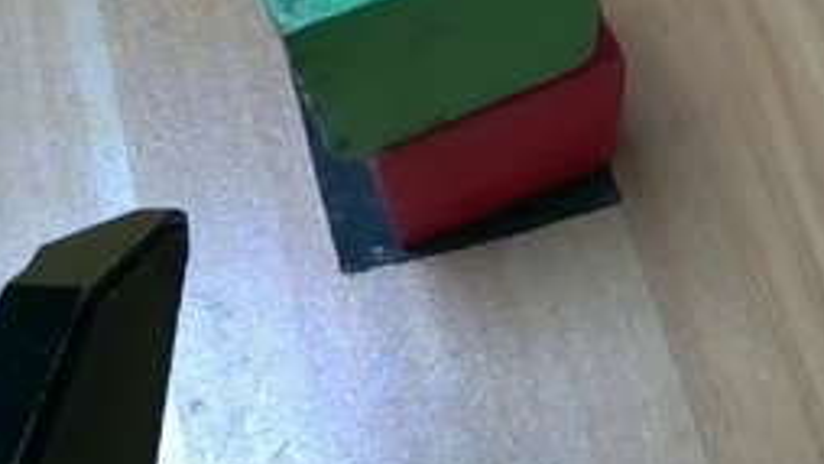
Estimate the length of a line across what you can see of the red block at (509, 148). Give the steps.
Physical size ≈ 4.2 cm
Edge pixels: (389, 218), (623, 84)
Size in the image = √((623 - 389)² + (218 - 84)²) = 270 px
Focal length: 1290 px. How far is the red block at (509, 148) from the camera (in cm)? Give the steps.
Distance from the camera = focal length × physical size / size in the image = 1290 × 4.2 / 270 = 20.1 cm
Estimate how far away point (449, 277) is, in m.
0.215
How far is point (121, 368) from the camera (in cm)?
10.8
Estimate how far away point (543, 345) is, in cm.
21.0
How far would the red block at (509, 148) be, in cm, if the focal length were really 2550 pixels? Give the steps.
Distance from the camera = focal length × physical size / size in the image = 2550 × 4.2 / 270 = 39.7 cm
